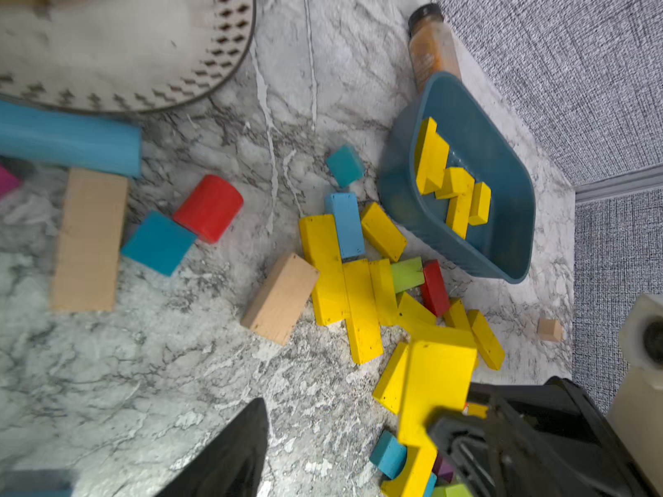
To center the yellow cube at (458,178) on the gripper's axis, what sideways and vertical motion is required (centimetres)? Answer: 10.7 to the right / 1.0 up
So is the short yellow block at (480,199) left of the fingers, or right of them? Answer: right
Would the gripper still be short of the short yellow block at (480,199) after advancing 71 cm in the direction it points? Answer: Nope.
In the direction the gripper is pointing, how far off is the yellow cube at (458,178) (centimetres)? Number only. Answer: 28.2
